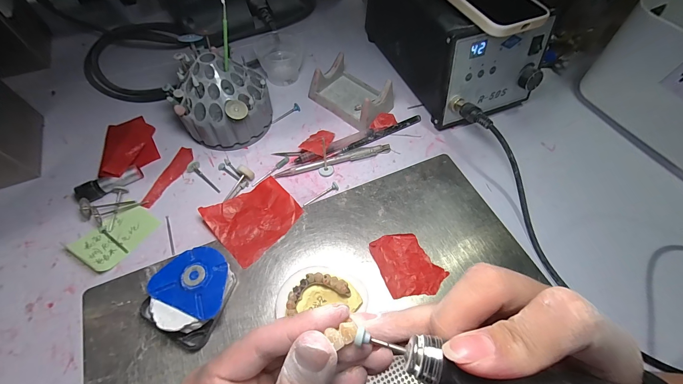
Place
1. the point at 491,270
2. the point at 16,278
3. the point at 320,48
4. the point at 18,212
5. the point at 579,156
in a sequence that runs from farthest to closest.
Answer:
the point at 320,48 → the point at 579,156 → the point at 18,212 → the point at 16,278 → the point at 491,270

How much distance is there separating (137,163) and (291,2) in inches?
13.49

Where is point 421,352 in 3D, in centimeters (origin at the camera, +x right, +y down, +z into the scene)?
(3.1, 6.3, 11.3)

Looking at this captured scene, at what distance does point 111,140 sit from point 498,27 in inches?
17.07

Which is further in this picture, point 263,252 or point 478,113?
point 478,113

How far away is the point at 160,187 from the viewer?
1.044 ft

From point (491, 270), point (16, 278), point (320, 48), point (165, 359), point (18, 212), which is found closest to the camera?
point (491, 270)

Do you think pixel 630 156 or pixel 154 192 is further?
pixel 630 156

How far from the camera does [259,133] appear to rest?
0.345 m

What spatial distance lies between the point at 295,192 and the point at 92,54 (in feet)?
1.233

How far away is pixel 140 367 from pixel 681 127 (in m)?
0.595

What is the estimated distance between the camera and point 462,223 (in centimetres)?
30.7

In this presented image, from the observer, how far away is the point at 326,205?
0.313 meters

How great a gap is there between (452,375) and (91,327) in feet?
0.965

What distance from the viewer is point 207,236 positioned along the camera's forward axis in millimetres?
292

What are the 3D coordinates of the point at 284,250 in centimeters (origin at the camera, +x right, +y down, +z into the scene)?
(-5.7, 5.8, 28.6)

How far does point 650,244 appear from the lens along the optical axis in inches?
11.92

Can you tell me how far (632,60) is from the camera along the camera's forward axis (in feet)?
1.117

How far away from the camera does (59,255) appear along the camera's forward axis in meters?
0.279

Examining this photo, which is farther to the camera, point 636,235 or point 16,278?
point 636,235

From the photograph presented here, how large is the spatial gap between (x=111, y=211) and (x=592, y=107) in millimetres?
607

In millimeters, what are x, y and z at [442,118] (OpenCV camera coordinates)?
(124, -90, 353)

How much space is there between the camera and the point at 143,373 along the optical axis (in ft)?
0.759
